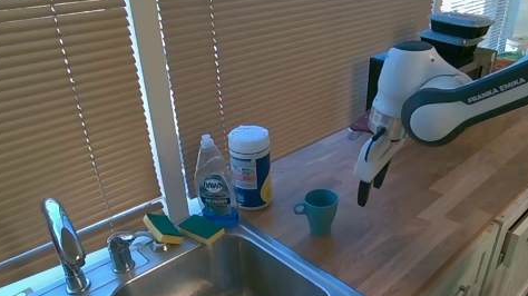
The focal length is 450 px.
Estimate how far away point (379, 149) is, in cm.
84.7
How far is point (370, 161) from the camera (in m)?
0.853
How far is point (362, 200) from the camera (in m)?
0.967
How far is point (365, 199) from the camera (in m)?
0.959
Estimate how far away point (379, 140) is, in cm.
86.7
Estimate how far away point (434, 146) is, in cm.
75.4
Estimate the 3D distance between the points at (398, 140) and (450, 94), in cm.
20.4
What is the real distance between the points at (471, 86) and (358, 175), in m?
0.275
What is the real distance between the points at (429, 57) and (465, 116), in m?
0.143
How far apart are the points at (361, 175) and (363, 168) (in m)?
0.016
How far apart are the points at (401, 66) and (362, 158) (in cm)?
18.3
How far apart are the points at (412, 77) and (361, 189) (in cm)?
26.2
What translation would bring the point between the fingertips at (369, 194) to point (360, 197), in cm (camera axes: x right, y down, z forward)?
-2.8, 0.6, -4.7
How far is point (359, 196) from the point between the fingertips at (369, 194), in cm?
5.6
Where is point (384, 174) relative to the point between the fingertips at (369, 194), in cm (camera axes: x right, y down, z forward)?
3.5, -4.5, 0.0
